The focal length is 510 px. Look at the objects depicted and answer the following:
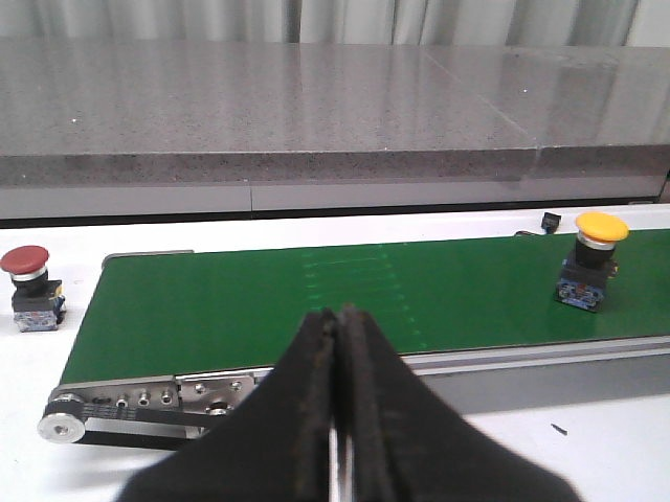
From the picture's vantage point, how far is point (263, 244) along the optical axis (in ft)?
2.042

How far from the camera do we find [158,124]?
0.684 m

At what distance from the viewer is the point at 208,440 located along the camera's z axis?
0.221 feet

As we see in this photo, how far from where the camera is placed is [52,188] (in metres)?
0.616

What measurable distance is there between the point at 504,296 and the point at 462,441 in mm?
393

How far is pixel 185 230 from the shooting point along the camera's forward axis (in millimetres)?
639

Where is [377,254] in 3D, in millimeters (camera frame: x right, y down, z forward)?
(40, 26, 489)

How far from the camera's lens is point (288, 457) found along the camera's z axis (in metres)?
0.063

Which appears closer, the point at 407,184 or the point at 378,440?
the point at 378,440

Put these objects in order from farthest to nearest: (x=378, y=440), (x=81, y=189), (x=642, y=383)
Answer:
(x=81, y=189)
(x=642, y=383)
(x=378, y=440)

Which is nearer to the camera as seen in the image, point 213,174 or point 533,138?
point 213,174

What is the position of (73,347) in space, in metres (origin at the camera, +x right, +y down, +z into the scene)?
(-0.187, 0.086, 0.370)

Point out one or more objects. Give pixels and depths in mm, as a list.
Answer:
- red mushroom-head push button [28, 288]: 454 mm
- yellow button [594, 263]: 414 mm

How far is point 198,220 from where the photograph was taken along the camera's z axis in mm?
670

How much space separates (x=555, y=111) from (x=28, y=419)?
78.0 cm

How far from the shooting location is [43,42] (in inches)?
41.76

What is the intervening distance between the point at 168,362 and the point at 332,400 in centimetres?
29.6

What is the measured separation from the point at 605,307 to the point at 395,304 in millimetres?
174
